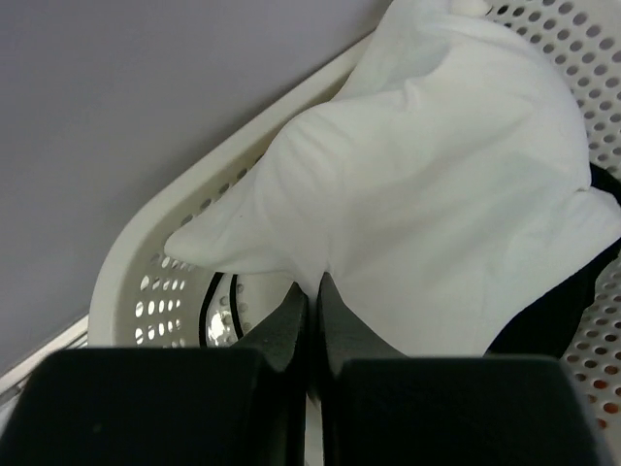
Operator: Which is the far one, the point at (472,106) or the point at (534,42)?
[A] the point at (472,106)
[B] the point at (534,42)
Robot: B
Operator: Checking: how far is the point at (472,106) from the point at (49,419)?
[A] 7.1 inches
[B] 3.1 inches
[C] 4.7 inches
Robot: A
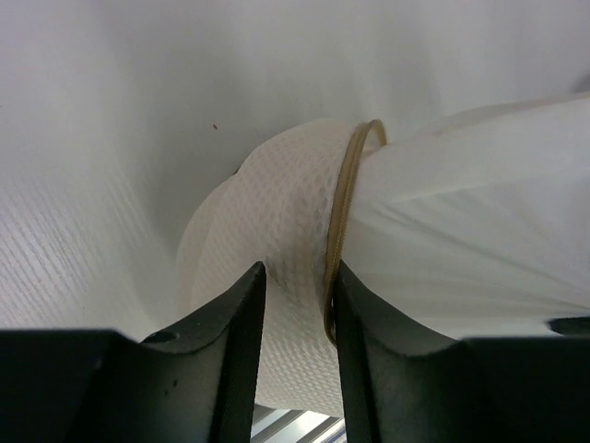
Operator: Which is the far one, the point at (528,118) or the point at (192,255)?
[A] the point at (192,255)
[B] the point at (528,118)
Robot: A
Operator: Checking: how far is the point at (456,53) from the point at (68,320)?
[A] 28.2 inches
[B] 15.6 inches
Robot: B
